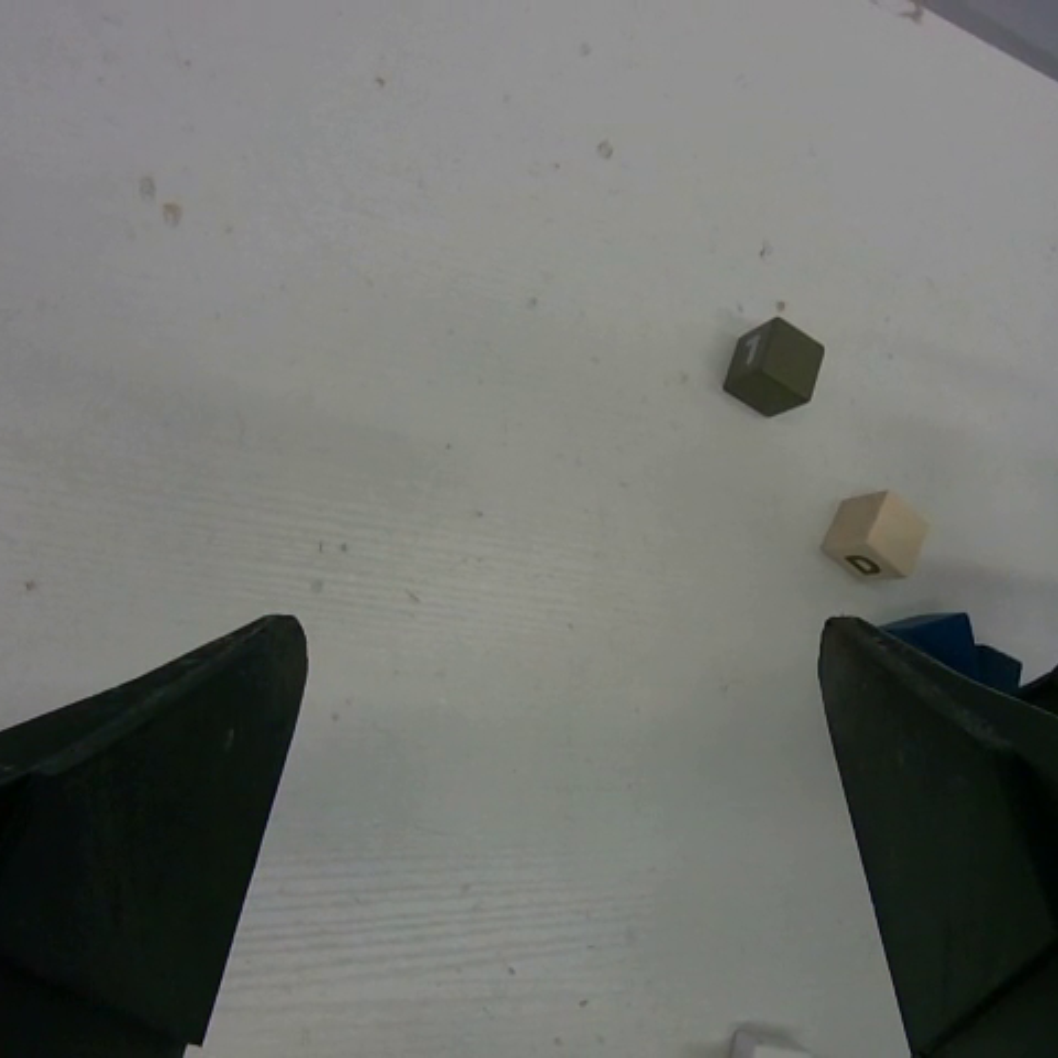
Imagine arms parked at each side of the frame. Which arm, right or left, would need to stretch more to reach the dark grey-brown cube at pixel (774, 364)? left
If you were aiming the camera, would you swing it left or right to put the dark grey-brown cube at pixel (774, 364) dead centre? right
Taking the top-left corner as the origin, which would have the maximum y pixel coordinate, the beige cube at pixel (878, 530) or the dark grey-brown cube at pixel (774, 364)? the beige cube
